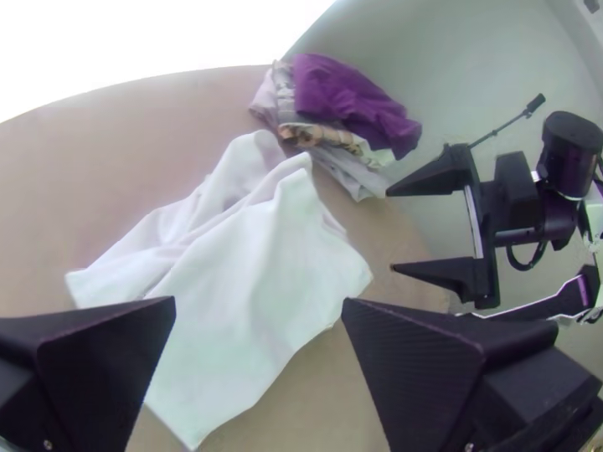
3D dist pixel (260, 239) to pixel (356, 56) - 155.5 cm.
depth to pixel (408, 53) - 142.3 cm.
pixel (260, 239) camera distance - 25.8 cm.
true distance pixel (218, 426) to pixel (29, 253) - 25.4 cm.
farther target (pixel (356, 56), pixel (29, 253)) - Pixel (356, 56).
camera depth of pixel (440, 116) - 150.5 cm.
pixel (218, 426) camera depth - 23.4 cm.
sensor-to-pixel (188, 187) distance - 32.4 cm.
